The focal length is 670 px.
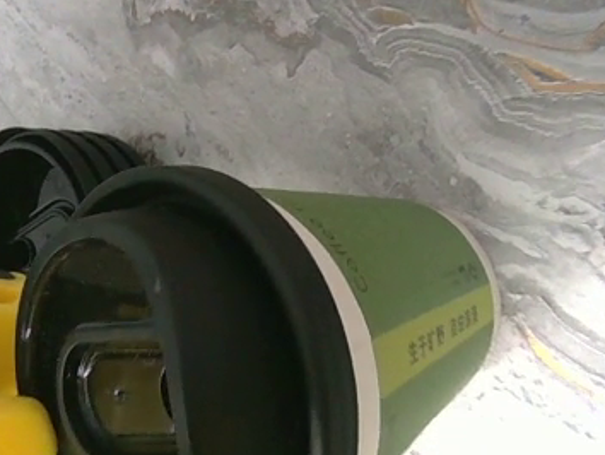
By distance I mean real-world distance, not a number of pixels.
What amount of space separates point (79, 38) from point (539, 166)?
222 mm

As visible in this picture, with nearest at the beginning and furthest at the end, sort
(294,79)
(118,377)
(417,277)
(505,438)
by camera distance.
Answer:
1. (118,377)
2. (417,277)
3. (505,438)
4. (294,79)

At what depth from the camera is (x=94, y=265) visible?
128 millimetres

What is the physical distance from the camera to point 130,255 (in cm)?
11.4

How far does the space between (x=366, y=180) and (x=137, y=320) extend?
0.126m

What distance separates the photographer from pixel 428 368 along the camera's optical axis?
14.9cm

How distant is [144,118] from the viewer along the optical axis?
29.3 cm

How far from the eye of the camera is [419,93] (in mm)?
217

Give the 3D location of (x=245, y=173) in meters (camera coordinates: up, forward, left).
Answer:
(0.021, 0.262, 0.023)

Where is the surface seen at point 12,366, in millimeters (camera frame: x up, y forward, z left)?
(-38, 174, 79)

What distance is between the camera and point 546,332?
7.86 inches

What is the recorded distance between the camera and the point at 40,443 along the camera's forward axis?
0.439 feet

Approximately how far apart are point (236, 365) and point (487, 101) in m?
0.133

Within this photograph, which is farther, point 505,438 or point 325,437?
point 505,438

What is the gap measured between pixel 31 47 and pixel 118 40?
70 millimetres

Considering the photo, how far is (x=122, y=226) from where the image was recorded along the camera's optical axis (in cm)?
11.6

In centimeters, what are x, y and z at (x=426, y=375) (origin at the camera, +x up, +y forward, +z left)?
(-3.3, 14.9, -2.7)

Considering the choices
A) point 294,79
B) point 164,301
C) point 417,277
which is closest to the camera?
point 164,301

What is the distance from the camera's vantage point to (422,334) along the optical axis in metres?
0.148

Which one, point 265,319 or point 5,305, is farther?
point 5,305

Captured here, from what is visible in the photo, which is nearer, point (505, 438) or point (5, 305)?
point (5, 305)

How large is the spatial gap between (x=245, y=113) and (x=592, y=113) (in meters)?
0.124

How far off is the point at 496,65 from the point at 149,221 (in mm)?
129
